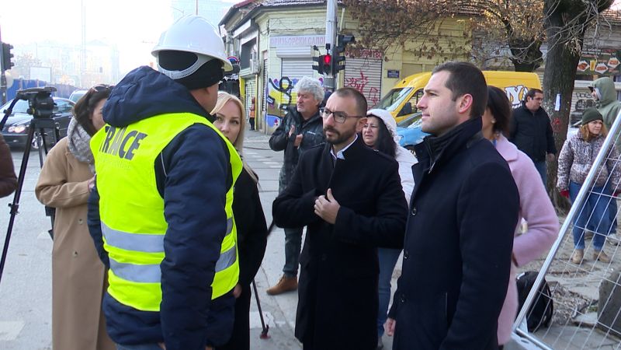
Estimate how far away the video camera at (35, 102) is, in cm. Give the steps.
Endpoints: (15, 97), (52, 97)
Actual size ≈ 27.6 cm
Size in the image = 52 - 15 = 37 px
Focal length ≈ 540 px
Distance from the camera = focal length · actual size / size in the image = 540 · 27.6 / 37 = 402.8 cm
